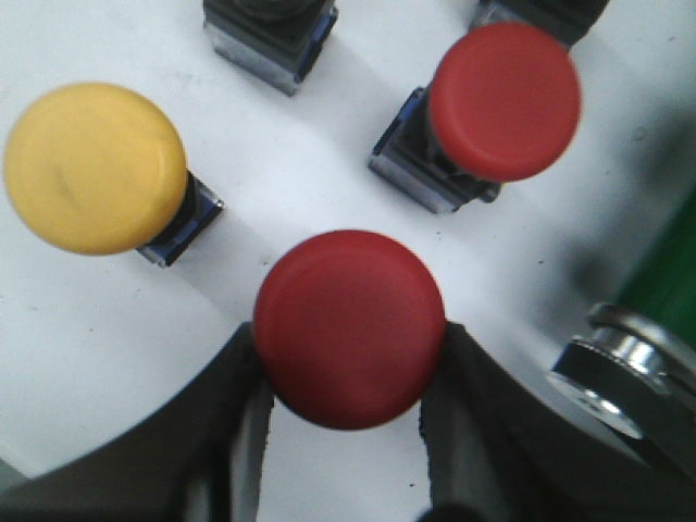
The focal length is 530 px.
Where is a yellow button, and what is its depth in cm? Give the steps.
Location: (96, 168)
Edges: (95, 83), (95, 255)
Size in pixels = 255 − 83 = 172 px
Actual size ≈ 3.8 cm
Distance = focal length × actual size / size in pixels = 530 × 3.8 / 172 = 11.7 cm
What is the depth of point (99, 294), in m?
0.185
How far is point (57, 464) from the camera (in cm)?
18.1
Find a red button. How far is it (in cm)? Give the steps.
Location: (348, 315)
Edges: (314, 236), (388, 421)
Size in pixels = √((388 − 314)² + (421 − 236)²) = 199 px
Actual size ≈ 4.1 cm
Distance = focal length × actual size / size in pixels = 530 × 4.1 / 199 = 10.9 cm
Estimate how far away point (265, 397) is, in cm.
11.7
